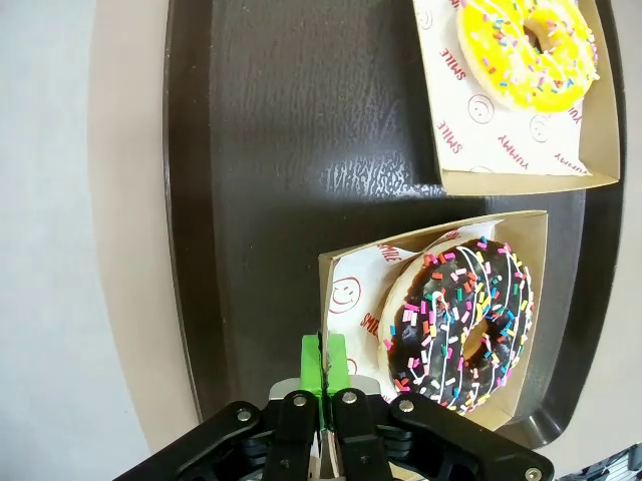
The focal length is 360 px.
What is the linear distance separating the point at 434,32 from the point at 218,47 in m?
0.125

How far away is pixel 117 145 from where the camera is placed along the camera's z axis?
0.650 ft

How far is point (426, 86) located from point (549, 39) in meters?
0.084

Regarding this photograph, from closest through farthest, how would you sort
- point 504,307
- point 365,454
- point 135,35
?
point 365,454
point 504,307
point 135,35

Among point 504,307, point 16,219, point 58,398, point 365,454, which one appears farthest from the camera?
point 58,398

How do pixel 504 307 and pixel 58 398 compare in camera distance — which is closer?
pixel 504 307

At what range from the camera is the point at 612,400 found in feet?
0.837

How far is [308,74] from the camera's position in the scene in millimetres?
190

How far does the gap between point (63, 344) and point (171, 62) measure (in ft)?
0.739

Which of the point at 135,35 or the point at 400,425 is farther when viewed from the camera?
the point at 135,35

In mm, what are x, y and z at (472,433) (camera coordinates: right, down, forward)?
(39, 48, 79)

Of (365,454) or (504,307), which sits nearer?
(365,454)

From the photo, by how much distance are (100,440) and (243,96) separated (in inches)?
12.28

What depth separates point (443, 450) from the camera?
0.079 metres

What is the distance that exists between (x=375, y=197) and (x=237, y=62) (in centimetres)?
11.3

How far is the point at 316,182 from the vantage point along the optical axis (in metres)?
0.204

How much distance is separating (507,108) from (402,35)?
7.6 cm

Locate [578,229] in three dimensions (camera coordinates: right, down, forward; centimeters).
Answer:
(18.3, -1.1, 21.2)

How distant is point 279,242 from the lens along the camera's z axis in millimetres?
212

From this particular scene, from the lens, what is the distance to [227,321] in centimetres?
22.3

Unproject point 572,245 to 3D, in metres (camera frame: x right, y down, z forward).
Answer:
(0.179, -0.001, 0.214)

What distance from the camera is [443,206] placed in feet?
0.681

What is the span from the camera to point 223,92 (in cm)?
19.1
